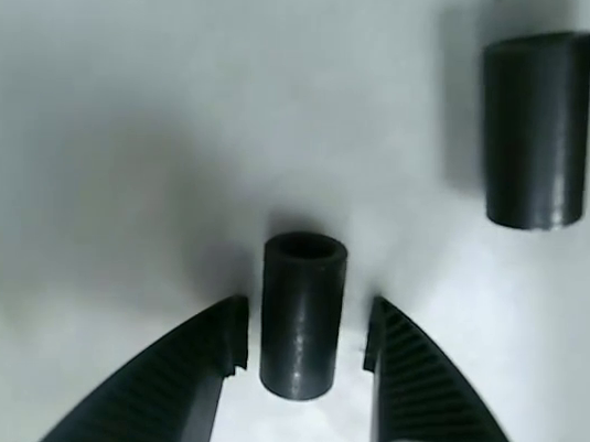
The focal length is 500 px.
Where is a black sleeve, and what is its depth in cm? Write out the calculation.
Position in the image: (301, 315)
Edges: (298, 400), (306, 232)
Span in the image = sqrt((306 - 298)^2 + (400 - 232)^2) = 168 px
Actual span ≈ 4.6 cm
Depth = focal length * actual span / span in the image = 500 * 4.6 / 168 = 13.7 cm
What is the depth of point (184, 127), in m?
0.131
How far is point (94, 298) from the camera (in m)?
0.157
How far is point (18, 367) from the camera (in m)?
0.170
